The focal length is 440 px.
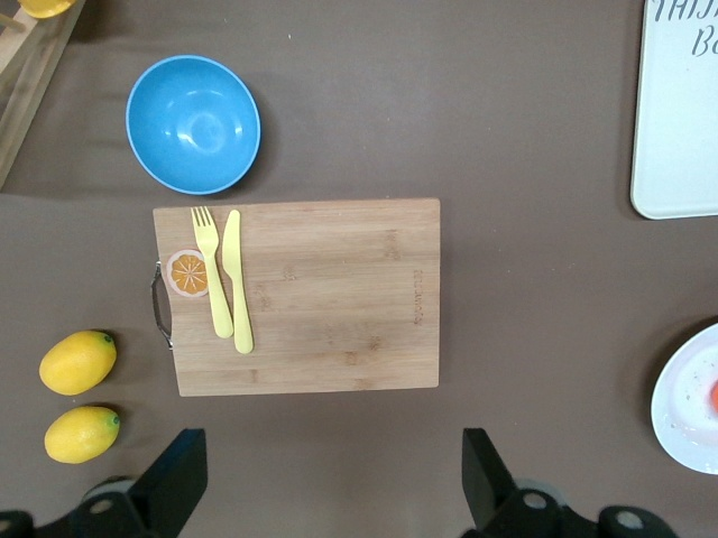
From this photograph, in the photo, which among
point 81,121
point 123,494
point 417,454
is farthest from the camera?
point 417,454

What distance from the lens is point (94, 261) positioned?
0.52 meters

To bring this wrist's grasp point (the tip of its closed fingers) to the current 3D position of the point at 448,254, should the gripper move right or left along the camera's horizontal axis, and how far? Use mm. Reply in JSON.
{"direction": "right", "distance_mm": 114}

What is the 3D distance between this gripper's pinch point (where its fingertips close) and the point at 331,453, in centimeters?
45.8

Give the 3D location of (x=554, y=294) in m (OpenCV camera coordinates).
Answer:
(0.240, 0.025, 0.541)

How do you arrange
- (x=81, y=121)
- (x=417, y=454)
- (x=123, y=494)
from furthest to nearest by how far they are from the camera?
(x=417, y=454)
(x=81, y=121)
(x=123, y=494)

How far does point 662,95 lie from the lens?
489 mm

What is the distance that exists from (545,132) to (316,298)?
12.94 inches

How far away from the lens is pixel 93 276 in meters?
0.52

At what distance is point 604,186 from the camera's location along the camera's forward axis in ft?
1.68

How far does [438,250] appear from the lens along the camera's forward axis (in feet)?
1.68

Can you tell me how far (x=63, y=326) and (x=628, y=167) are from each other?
713 mm

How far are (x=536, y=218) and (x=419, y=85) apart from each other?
0.680 ft

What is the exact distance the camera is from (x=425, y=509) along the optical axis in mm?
607

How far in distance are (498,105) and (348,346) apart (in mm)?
332

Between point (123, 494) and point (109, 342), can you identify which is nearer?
point (123, 494)

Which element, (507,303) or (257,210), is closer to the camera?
(257,210)

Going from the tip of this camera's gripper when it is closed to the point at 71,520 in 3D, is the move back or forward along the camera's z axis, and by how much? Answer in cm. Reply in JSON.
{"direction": "back", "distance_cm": 6.4}

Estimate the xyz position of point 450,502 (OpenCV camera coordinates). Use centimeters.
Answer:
(12.3, 32.1, 60.5)

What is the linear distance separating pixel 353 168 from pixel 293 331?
8.17 inches

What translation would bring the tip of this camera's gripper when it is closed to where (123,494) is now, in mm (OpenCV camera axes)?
(-51, -6, -54)

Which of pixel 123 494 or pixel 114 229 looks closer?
pixel 123 494

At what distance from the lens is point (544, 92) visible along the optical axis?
488mm

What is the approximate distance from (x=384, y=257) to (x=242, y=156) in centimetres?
19.4

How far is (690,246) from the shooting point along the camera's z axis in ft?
1.74

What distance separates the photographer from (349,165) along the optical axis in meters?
0.50

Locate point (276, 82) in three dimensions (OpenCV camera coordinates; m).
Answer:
(-0.095, -0.212, 0.479)
